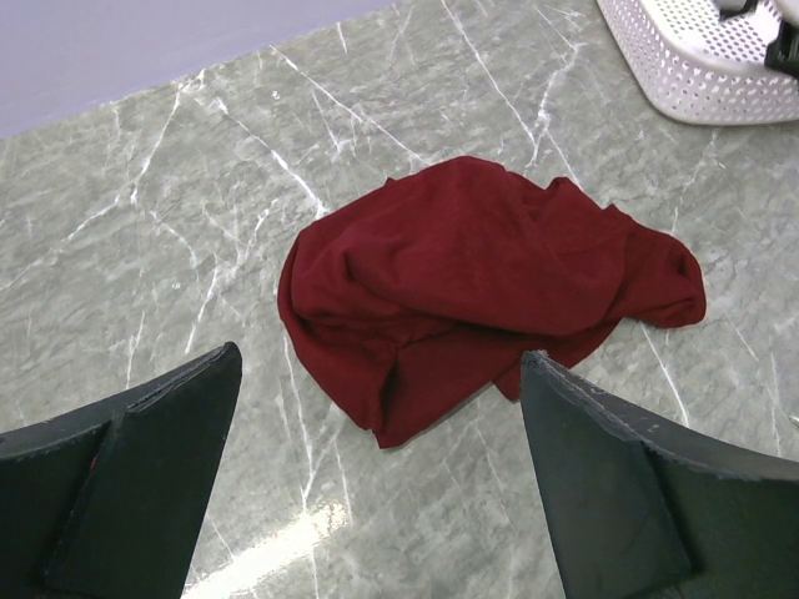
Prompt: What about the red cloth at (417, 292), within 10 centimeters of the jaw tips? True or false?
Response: false

